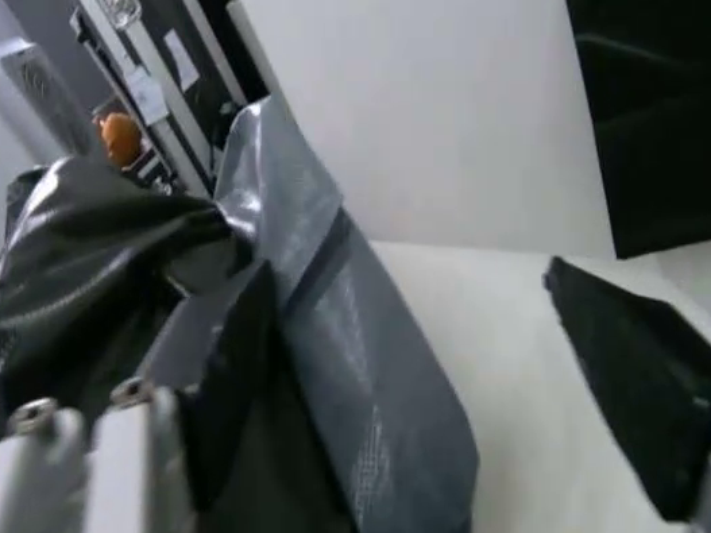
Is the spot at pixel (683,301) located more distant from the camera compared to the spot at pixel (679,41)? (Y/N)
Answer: Y
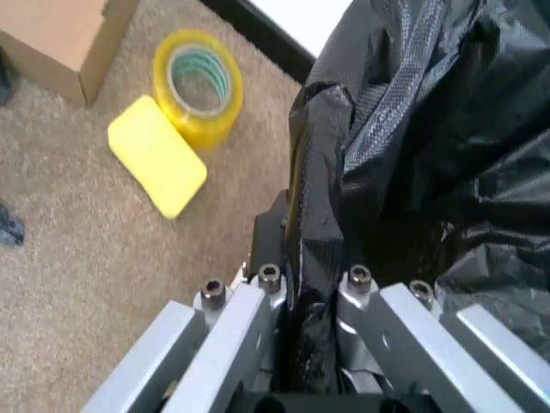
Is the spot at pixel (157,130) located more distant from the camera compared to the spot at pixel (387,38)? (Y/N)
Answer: Y
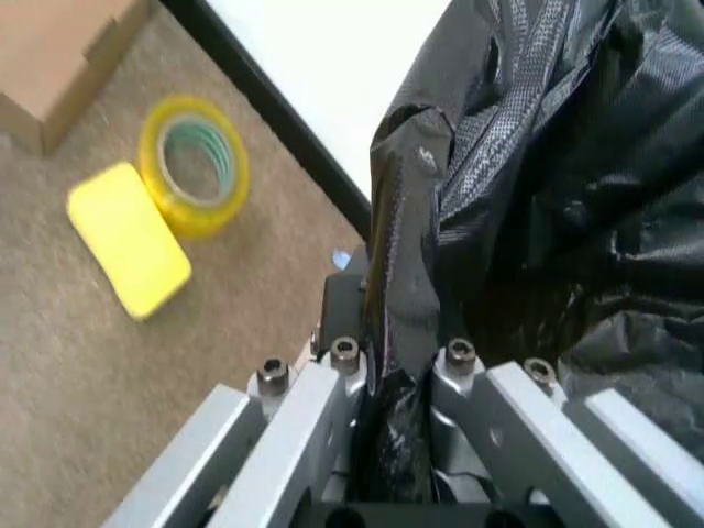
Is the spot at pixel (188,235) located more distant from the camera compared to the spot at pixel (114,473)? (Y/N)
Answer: Y
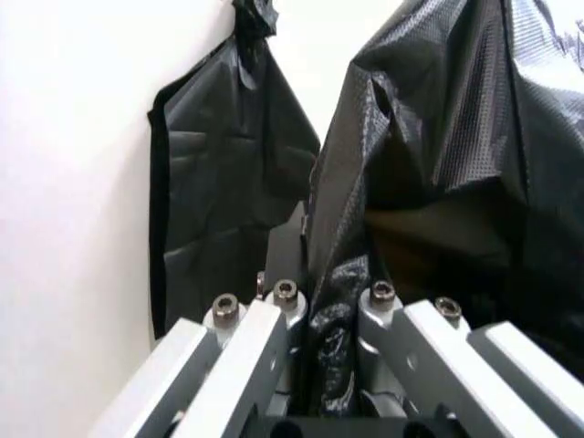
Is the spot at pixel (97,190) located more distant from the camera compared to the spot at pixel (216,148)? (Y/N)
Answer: N
